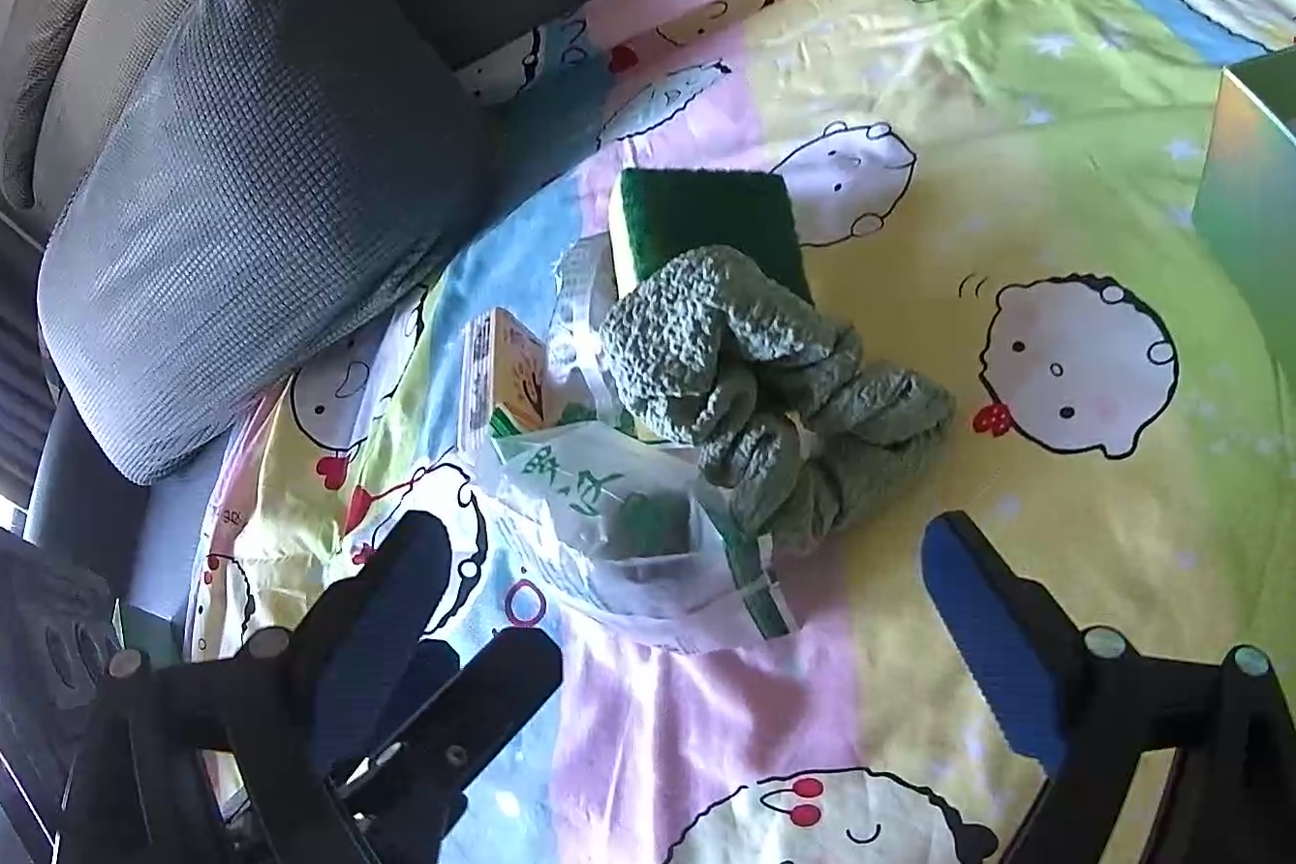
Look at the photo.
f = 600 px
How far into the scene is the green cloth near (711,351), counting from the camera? The green cloth near (711,351) has a depth from the camera of 15 centimeters.
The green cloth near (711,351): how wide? A grasp on the green cloth near (711,351) requires a jaw opening of about 5 centimeters.
